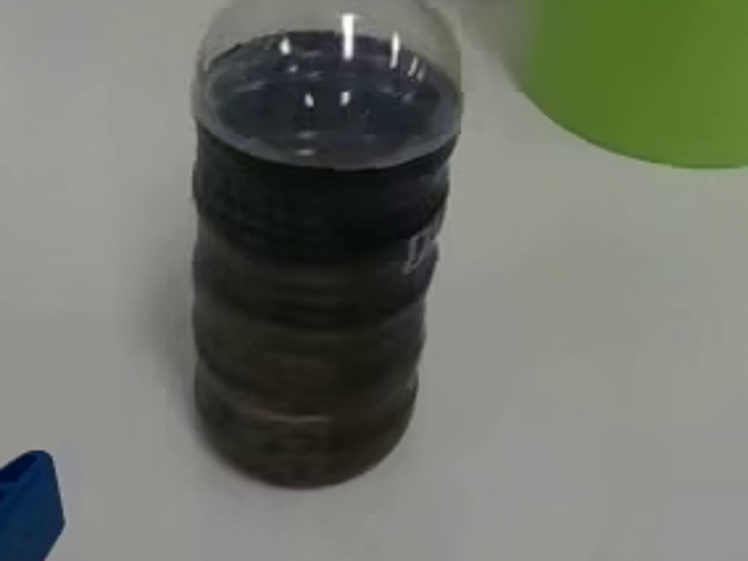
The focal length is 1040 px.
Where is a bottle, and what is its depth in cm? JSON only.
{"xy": [330, 201], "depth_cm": 24.4}
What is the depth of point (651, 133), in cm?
47.3
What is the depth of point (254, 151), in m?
0.240
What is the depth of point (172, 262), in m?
0.380
